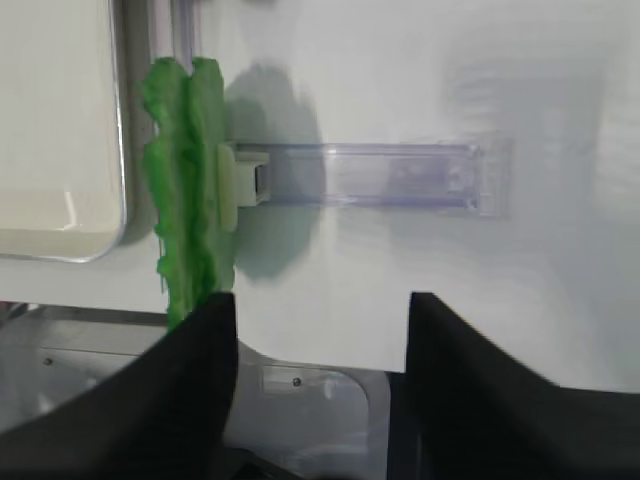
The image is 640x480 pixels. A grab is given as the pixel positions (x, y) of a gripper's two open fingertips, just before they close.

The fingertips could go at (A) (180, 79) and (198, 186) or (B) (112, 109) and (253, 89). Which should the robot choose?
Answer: B

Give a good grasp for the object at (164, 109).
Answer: [[142, 131], [264, 225]]

